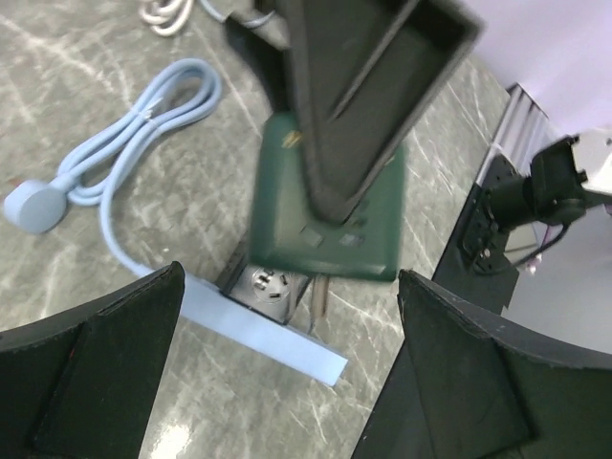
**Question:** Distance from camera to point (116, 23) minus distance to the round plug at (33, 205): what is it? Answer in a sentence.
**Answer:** The depth gap between the round plug at (33, 205) and the farther point (116, 23) is 9.4 cm.

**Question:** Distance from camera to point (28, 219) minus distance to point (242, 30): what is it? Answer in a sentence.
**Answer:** The depth gap between point (242, 30) and the farther point (28, 219) is 6.9 cm.

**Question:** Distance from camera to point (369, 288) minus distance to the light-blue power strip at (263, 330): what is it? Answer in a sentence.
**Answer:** The depth gap between the light-blue power strip at (263, 330) and the farther point (369, 288) is 11.8 cm.

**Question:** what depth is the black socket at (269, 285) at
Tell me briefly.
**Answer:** The depth of the black socket at (269, 285) is 29.1 cm.

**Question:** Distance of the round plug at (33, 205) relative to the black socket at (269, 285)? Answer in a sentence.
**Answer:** The round plug at (33, 205) lies at a distance from the black socket at (269, 285) of about 17.7 cm.

